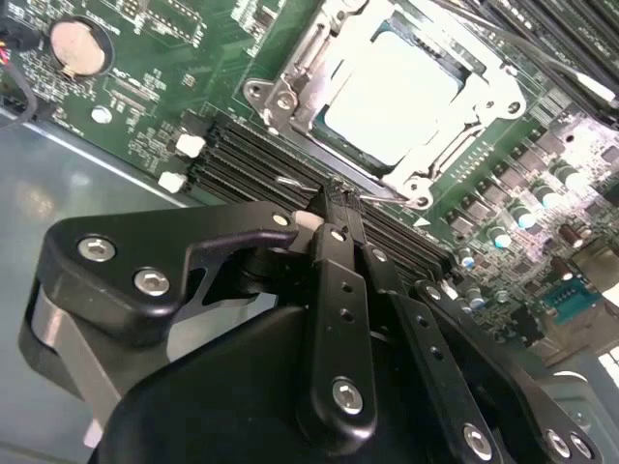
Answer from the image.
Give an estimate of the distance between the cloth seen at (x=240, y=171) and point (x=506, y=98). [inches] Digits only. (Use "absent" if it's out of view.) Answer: absent
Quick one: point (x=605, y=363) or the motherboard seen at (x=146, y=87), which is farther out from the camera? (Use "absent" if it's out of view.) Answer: point (x=605, y=363)
